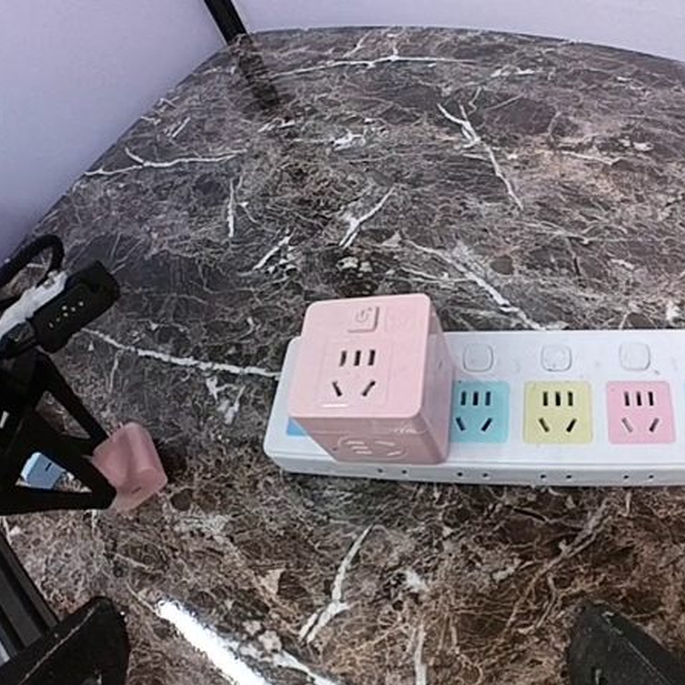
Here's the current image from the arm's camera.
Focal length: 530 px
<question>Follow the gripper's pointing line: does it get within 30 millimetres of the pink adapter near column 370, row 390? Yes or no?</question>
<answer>yes</answer>
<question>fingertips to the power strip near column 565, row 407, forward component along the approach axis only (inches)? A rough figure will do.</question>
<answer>6</answer>
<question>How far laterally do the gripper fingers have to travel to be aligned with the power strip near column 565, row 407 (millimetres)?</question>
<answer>right by 105</answer>
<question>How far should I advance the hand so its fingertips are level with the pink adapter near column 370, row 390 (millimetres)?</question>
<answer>126</answer>
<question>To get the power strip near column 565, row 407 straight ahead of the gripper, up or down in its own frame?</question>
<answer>down</answer>
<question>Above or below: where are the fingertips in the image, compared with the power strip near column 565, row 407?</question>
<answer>below</answer>
